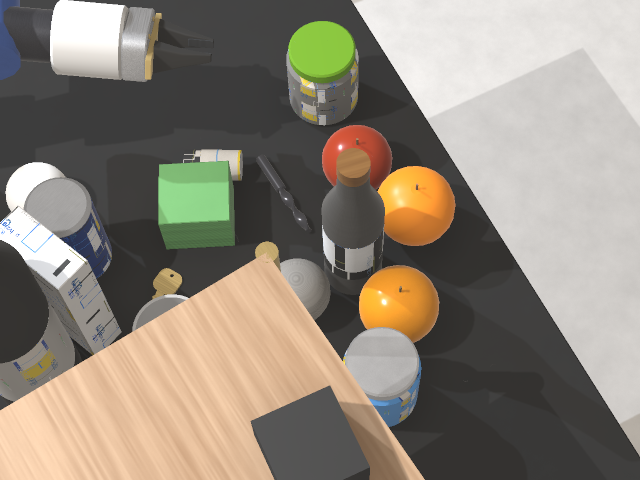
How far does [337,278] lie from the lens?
1.253m

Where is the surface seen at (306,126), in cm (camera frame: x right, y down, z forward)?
(-1.5, -12.5, 136.6)

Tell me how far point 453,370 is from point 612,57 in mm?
1342

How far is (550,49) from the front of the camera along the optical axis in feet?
7.958

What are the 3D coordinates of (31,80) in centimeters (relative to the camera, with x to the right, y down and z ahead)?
(-32.6, -18.0, 139.9)

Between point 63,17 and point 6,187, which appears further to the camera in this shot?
point 6,187

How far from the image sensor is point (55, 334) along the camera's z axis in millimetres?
1136

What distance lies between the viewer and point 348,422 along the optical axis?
2.967 feet

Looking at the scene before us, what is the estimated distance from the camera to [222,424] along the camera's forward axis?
90.6 centimetres

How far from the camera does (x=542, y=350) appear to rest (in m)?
1.250

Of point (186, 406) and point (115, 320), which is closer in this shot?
point (186, 406)

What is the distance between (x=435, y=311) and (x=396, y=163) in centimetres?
20.2

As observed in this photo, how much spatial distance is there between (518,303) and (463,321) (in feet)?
0.199

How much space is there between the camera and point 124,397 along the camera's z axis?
3.006 feet

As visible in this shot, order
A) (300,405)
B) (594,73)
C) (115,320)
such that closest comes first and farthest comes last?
(300,405) → (115,320) → (594,73)

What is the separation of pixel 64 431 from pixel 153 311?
309 millimetres

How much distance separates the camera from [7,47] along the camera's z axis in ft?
3.910
